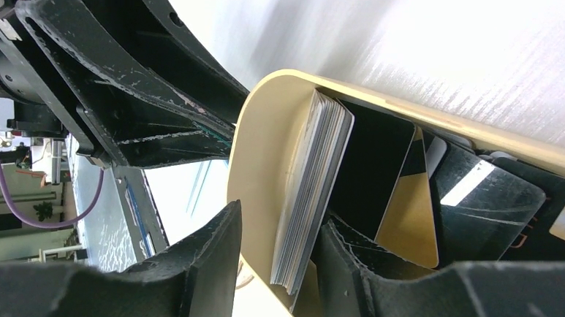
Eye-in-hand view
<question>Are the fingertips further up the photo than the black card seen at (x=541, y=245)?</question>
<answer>Yes.</answer>
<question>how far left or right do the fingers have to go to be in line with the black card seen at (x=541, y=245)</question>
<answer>8.3 centimetres to the right.</answer>
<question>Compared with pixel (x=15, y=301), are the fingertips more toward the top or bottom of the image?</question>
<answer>Top.</answer>
